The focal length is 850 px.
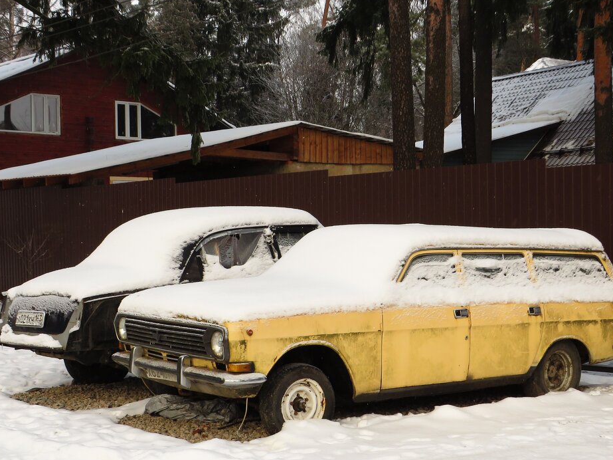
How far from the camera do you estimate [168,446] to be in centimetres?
612

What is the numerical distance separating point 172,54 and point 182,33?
950 inches

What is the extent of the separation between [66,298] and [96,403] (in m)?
1.02

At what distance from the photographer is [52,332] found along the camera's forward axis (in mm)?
8032

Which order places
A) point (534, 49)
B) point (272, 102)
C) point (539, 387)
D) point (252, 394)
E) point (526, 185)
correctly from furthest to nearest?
point (534, 49) → point (272, 102) → point (526, 185) → point (539, 387) → point (252, 394)

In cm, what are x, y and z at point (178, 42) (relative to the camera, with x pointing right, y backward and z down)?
(-594, -3912, -870)

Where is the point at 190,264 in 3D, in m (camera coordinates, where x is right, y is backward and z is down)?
(-1.19, -8.64, 0.36)

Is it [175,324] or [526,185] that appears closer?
[175,324]

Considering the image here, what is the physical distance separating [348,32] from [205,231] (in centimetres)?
1226

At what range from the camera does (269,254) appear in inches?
353

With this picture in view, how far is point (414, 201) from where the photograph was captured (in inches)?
441

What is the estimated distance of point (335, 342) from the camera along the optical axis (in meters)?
6.56

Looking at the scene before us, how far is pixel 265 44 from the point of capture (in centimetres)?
4233

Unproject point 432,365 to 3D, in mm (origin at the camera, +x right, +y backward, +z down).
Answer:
(1043, -7018, 1122)

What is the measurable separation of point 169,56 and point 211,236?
7.76 metres

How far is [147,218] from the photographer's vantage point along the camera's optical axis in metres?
9.54

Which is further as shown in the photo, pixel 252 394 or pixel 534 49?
pixel 534 49

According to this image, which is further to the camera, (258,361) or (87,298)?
(87,298)

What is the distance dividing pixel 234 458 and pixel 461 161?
58.3ft

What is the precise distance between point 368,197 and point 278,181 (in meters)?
1.72

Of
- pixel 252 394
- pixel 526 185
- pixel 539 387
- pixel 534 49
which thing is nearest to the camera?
pixel 252 394

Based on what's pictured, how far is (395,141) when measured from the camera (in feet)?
50.6

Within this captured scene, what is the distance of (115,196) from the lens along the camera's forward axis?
15236 millimetres
